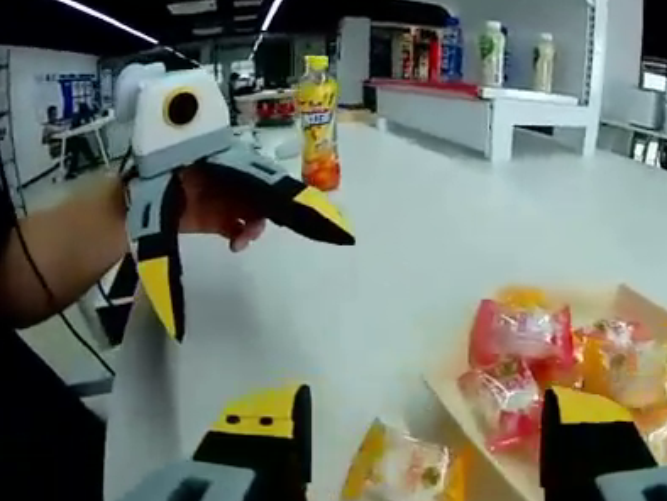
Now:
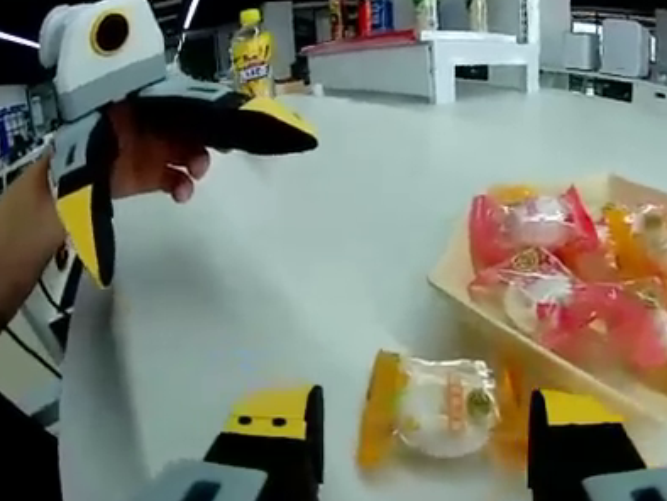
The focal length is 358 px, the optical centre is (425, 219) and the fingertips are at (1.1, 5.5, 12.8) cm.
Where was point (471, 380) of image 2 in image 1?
[432, 457]
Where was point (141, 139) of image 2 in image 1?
[205, 194]
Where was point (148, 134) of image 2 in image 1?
[212, 191]
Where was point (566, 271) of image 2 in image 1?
[534, 385]
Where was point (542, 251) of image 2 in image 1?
[522, 363]
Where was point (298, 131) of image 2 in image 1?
[340, 229]
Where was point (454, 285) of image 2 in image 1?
[444, 378]
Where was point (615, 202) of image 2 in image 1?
[610, 317]
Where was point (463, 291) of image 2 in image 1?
[450, 384]
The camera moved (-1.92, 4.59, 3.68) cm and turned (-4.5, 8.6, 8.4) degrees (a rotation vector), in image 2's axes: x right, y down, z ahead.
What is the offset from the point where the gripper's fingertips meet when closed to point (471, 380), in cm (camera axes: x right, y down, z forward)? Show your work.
Match in image 1: (432, 457)
Lens distortion: large, but it mostly cancels out here
Without the rotation = (432, 457) rotated by (4.5, -8.6, -8.4) degrees = (410, 419)
Shift in x = 410 − 471 = -61 px
Pixels from centre = 410 − 425 = -15 px
Depth = (focal length × move right − pixels from centre × move ahead) ÷ shift = (358 × (-1.92) − (-15) × 3.68) ÷ (-61) = (-687.36 − (-55.2)) ÷ (-61) = -632.16 ÷ (-61) = 10.4 cm
Right of the camera ≈ 1.5 cm
Down from the camera ≈ 5.1 cm
From the fingertips = (right, down, depth) − fingertips = (1.5, 5.1, 10.4) − (1.1, 5.5, 12.8) = (0.4, -0.4, -2.4) cm
Is that point where the fingertips would close? yes
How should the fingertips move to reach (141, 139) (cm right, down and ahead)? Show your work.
Match in image 1: (205, 194)
Lens distortion: too large to triangulate
Depth ≈ 17.7 cm
Right of the camera ≈ -18.8 cm
Down from the camera ≈ -5.3 cm
From the fingertips = (right, down, depth) − fingertips = (-18.8, -5.3, 17.7) − (1.1, 5.5, 12.8) = (-19.9, -10.8, 4.9) cm
Is that point where the fingertips would close? no
